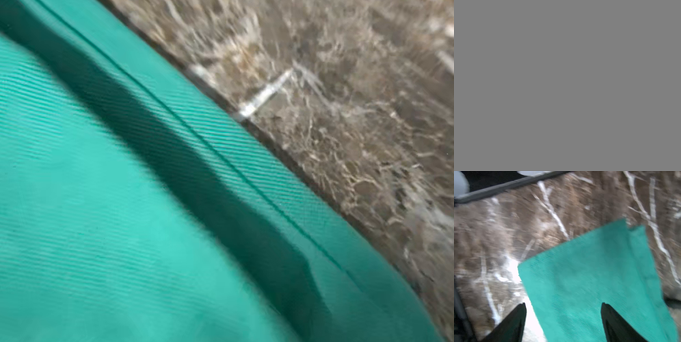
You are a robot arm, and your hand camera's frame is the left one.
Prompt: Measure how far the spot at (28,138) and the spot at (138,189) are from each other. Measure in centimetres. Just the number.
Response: 3.6

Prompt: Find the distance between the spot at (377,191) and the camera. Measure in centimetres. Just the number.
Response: 17.2

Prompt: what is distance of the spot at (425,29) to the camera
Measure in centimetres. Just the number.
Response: 18.0

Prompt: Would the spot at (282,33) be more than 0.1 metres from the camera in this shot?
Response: yes

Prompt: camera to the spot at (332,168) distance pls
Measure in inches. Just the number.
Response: 6.9

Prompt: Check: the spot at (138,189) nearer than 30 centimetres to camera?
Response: yes

